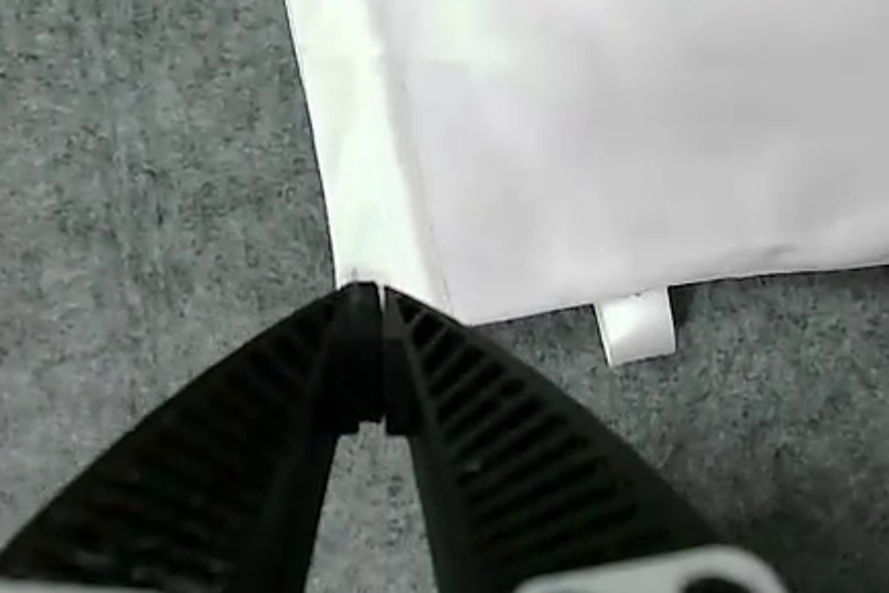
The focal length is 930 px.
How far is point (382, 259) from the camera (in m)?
0.188
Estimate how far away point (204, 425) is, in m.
0.100
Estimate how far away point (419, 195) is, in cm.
18.6
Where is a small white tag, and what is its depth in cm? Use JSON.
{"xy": [633, 325], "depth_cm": 18.9}
